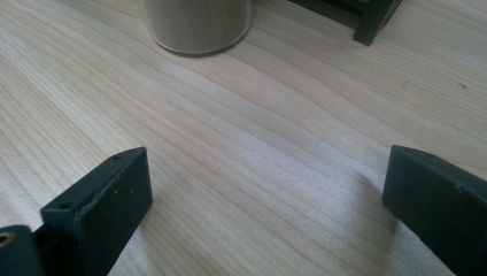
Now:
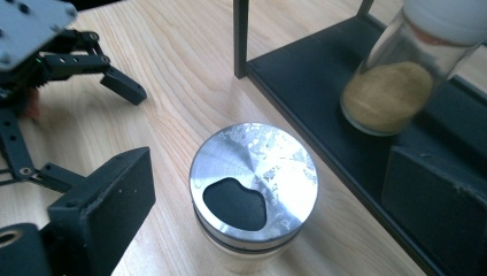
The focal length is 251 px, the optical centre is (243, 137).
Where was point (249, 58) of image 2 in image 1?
out of view
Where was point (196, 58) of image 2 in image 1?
out of view
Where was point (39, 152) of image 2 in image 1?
out of view
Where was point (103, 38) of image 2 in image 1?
out of view
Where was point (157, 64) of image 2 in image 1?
out of view
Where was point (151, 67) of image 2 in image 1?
out of view
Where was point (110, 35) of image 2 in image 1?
out of view
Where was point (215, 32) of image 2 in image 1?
out of view
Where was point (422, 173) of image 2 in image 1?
on the gripper
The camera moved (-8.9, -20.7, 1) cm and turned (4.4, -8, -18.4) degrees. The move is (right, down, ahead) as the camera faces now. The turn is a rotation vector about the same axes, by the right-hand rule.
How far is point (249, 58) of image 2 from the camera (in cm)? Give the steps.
Same point in image 1: out of view, so can't triangulate
Estimated depth ~ 29.4 cm
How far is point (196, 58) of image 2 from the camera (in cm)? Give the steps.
Same point in image 1: out of view, so can't triangulate
Estimated depth ~ 28.9 cm
